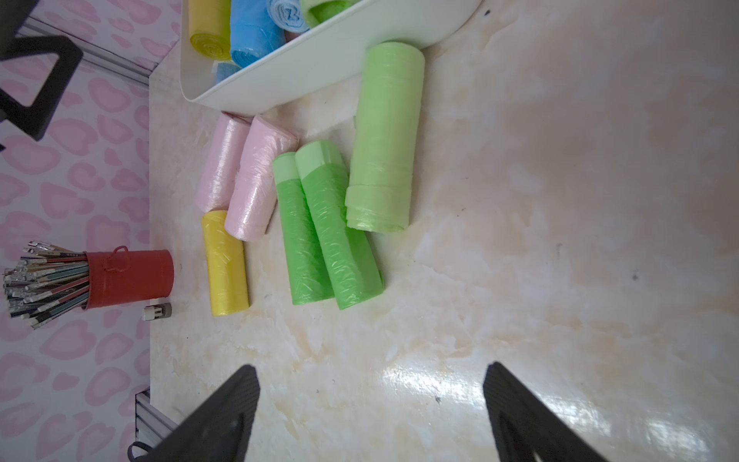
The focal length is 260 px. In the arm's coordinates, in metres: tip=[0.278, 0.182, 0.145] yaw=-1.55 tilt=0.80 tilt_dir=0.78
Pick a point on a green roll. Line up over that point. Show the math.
Green roll: pixel (355, 276)
Going straight down, the gripper lands at: (465, 314)
Offset right in the picture ≈ -0.078 m
Offset up in the picture ≈ 0.026 m
Picture right, in the arm's axes = (cos(yaw), sin(yaw)) = (cos(-1.55), sin(-1.55)) = (0.021, -1.000)
Picture up, in the arm's axes = (-sin(yaw), cos(yaw)) = (1.000, 0.021)
Move = offset right · picture right + offset up · picture up = -0.078 · (0.021, -1.000) + 0.026 · (1.000, 0.021) = (0.024, 0.079) m
Goal = tip + move = (0.278, 0.182) + (0.024, 0.079) = (0.302, 0.261) m
Length of the move = √(0.024² + 0.079²) = 0.083 m
Already lined up (within 0.02 m)? 0.083 ≥ 0.02, so no
